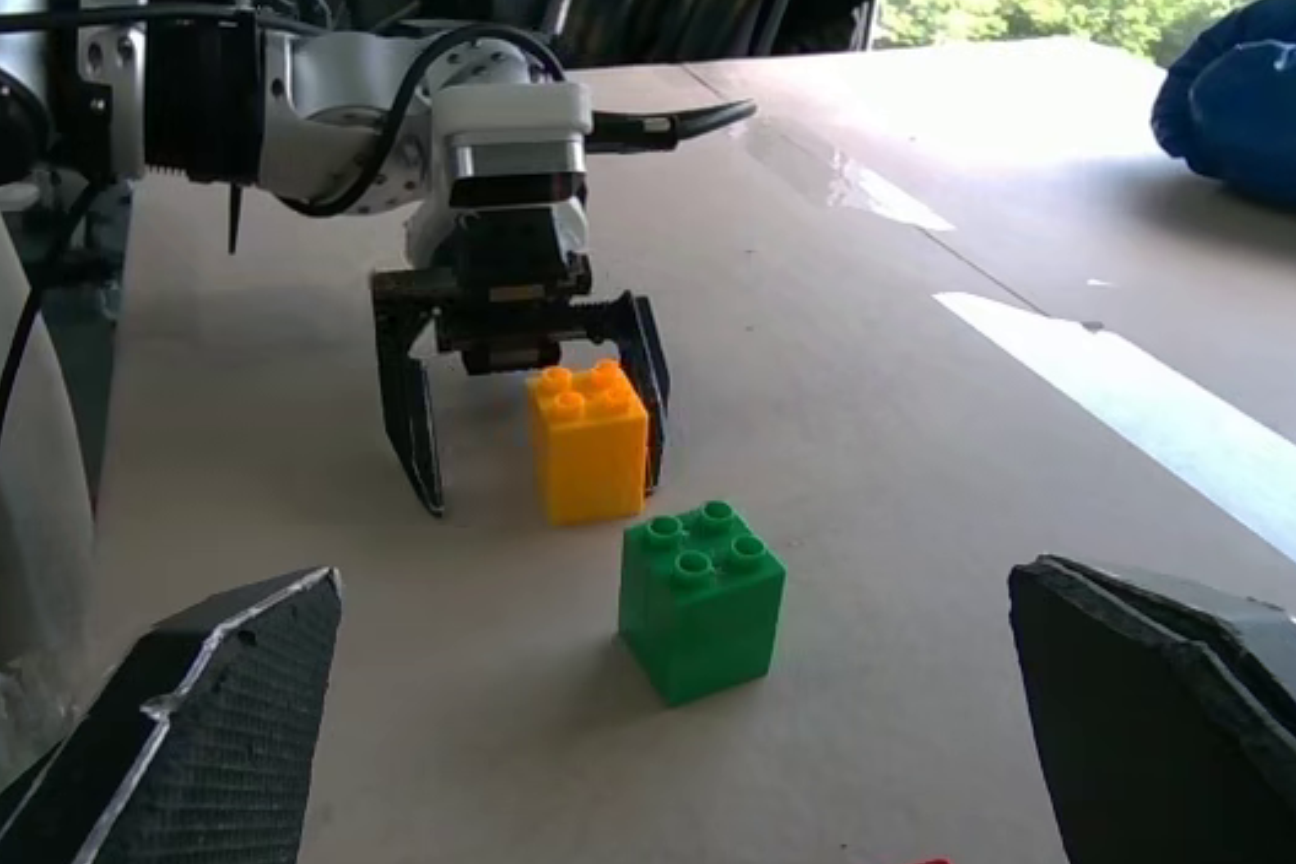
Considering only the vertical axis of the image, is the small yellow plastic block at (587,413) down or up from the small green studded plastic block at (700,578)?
up
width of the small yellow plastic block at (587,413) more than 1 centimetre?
Yes.
